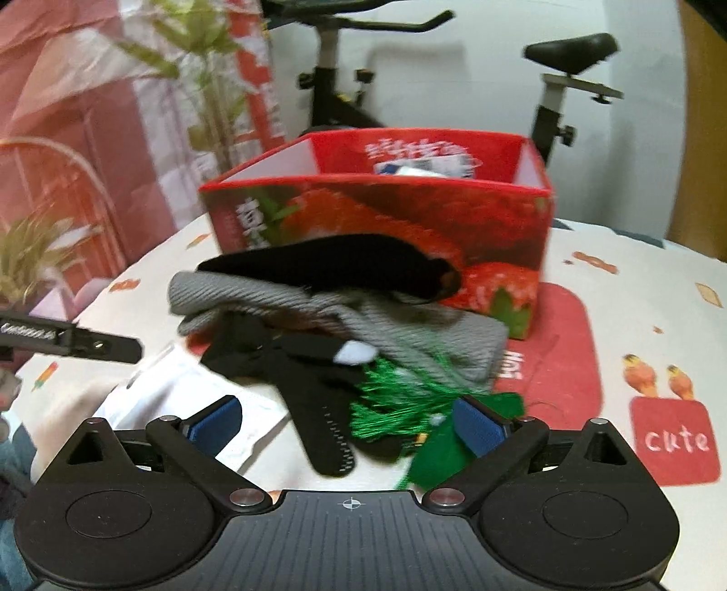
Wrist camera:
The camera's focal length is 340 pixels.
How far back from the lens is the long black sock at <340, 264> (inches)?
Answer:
9.4
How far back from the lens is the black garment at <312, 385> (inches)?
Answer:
8.7
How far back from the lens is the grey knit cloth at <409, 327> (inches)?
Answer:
9.4
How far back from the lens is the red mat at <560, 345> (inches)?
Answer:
9.5
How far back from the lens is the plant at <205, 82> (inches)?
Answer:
20.0
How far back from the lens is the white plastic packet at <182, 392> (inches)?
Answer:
10.1
